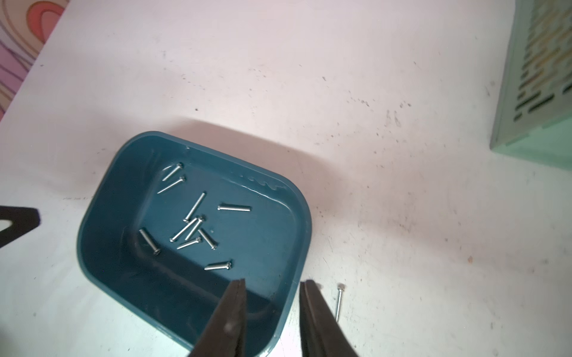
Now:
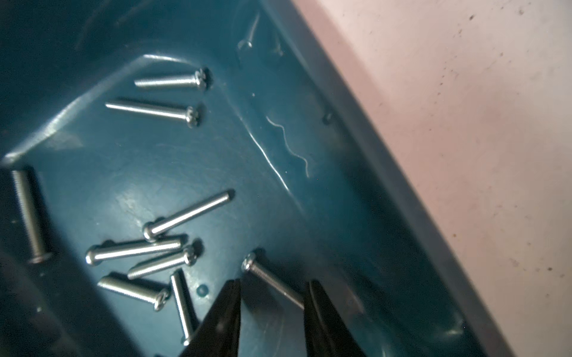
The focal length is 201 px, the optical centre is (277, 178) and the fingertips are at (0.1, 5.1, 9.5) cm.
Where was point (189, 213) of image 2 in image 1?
[195, 206]
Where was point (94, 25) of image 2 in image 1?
[146, 171]
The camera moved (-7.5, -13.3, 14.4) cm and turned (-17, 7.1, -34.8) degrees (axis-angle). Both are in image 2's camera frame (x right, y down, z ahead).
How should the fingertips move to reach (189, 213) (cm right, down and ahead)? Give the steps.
Match in image 1: (195, 206)
Lens distortion: small
With the camera's turn undone = (195, 206) rotated by (17, -7.1, 34.8) degrees = (179, 84)
Disparity in y = 84 − 213 = -129 px
Pixels from centre = 84 − 178 = -94 px
Depth = (focal length × move down − pixels from centre × move ahead) / disparity = (201 × (-13.3) − (-94) × 14.4) / (-129) = (-2673.3 − (-1353.6)) / (-129) = -1319.7 / (-129) = 10.2 cm
Right of the camera = (x − centre x) × depth / focal length = (189 − 277) × 10.2 / 201 = -4.5 cm
Down from the camera = (y − centre y) × depth / focal length = (213 − 178) × 10.2 / 201 = 1.8 cm
From the fingertips = (right, down, depth) − fingertips = (-4.5, 1.8, 10.2) − (0.1, 5.1, 9.5) = (-4.6, -3.3, 0.7) cm
Is that point where the fingertips would close? no
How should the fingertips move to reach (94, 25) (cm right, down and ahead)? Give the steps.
Match in image 1: (146, 171)
Lens distortion: small
With the camera's turn undone = (146, 171) rotated by (17, -7.1, 34.8) degrees = (143, 7)
Disparity in x = 143 − 94 = 49 px
Pixels from centre = 143 − 277 = -134 px
Depth = (focal length × move right − pixels from centre × move ahead) / disparity = (201 × (-7.5) − (-134) × 14.4) / 49 = (-1507.5 − (-1929.6)) / 49 = 422.1 / 49 = 8.6 cm
Right of the camera ≈ -7.8 cm
Down from the camera ≈ -6.1 cm
From the fingertips = (right, down, depth) − fingertips = (-7.8, -6.1, 8.6) − (0.1, 5.1, 9.5) = (-7.9, -11.2, -0.9) cm
Is that point where the fingertips would close? no
